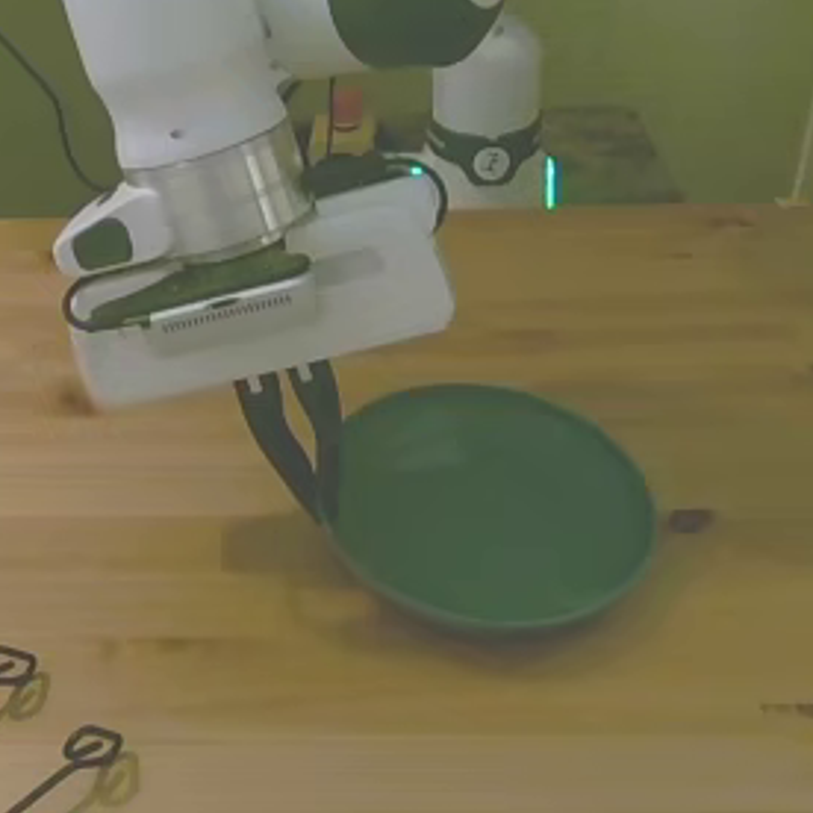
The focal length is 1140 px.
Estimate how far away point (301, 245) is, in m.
0.567
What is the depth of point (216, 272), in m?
0.563
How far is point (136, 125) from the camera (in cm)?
53.3
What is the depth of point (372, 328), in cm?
58.1
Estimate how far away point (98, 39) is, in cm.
51.7
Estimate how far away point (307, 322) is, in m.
0.583
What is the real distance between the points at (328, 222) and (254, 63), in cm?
8.5
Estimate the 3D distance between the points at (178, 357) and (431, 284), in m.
0.137
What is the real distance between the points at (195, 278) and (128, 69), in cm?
11.1
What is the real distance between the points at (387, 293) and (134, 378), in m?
0.141
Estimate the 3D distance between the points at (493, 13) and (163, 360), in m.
0.240
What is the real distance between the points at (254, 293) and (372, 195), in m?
0.078
